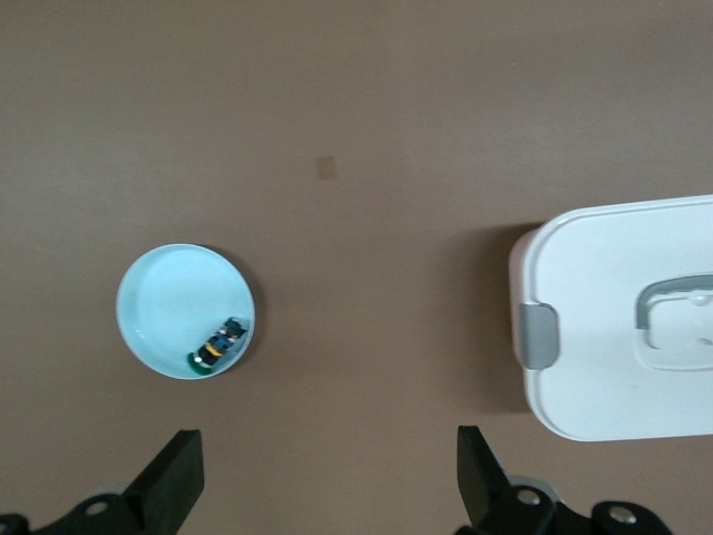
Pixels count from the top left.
- the blue plate, width
A) 41.6 centimeters
B) 27.9 centimeters
C) 18.7 centimeters
- C
